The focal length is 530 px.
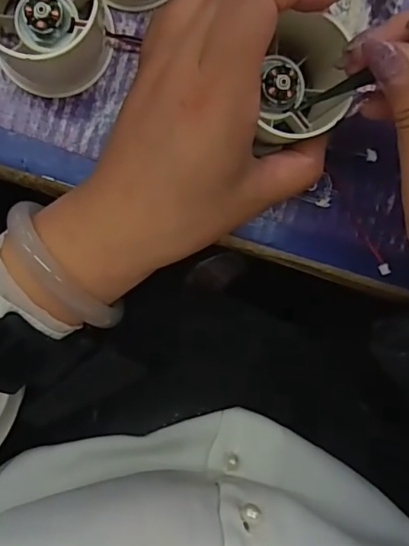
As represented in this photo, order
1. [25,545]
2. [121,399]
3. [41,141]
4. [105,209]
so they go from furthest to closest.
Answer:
[121,399]
[41,141]
[105,209]
[25,545]

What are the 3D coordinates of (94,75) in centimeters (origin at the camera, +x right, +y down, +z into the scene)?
(-5.3, -9.5, 25.1)

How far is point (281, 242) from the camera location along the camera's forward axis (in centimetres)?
26.9

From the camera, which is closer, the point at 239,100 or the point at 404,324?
the point at 239,100

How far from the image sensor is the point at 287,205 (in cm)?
26.8

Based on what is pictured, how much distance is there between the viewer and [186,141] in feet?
0.648

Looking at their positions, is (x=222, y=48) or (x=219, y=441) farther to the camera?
(x=219, y=441)

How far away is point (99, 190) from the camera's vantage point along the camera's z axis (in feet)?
0.716

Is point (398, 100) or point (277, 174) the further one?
point (277, 174)

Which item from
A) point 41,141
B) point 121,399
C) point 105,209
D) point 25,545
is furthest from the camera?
point 121,399

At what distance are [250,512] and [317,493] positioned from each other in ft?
0.231

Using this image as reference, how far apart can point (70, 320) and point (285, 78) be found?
0.140 meters

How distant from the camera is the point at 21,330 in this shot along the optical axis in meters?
0.225

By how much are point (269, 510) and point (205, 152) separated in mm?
156

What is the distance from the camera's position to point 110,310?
24.3 cm

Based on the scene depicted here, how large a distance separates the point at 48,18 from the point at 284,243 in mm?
149

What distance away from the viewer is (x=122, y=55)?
25.3cm

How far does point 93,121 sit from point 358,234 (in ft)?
0.468

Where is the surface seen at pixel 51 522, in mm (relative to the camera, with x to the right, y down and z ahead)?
(-57, 93, 197)

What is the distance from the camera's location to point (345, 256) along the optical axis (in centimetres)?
27.3

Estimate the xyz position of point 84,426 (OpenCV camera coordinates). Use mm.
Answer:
(-67, 85, 294)

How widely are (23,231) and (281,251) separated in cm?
12.5

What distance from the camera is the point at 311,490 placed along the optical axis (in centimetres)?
28.9
